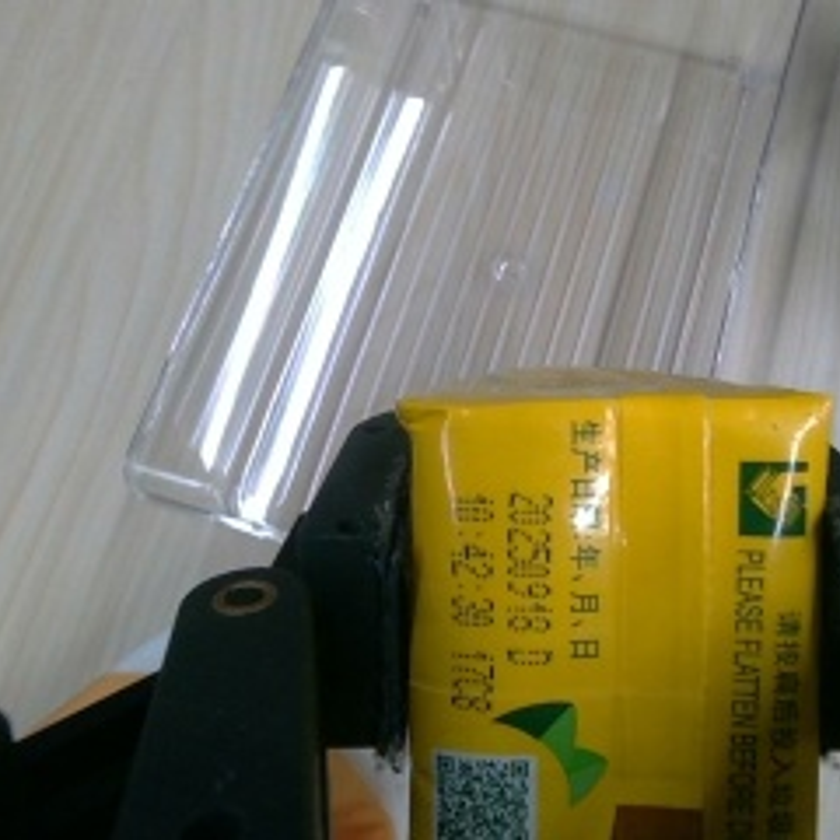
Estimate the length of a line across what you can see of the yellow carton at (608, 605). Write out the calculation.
True size: about 3.9 cm
Opposite edges: (418, 605), (813, 605)
Apparent size = 813 - 418 = 395 px
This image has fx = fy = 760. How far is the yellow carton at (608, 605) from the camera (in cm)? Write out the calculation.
Depth = focal length * true size / apparent size = 760 * 3.9 / 395 = 7.5 cm
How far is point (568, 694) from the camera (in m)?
0.074
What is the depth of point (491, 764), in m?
0.075
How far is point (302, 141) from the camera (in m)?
0.328
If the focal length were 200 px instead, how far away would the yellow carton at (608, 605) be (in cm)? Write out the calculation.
Depth = focal length * true size / apparent size = 200 * 3.9 / 395 = 2.0 cm
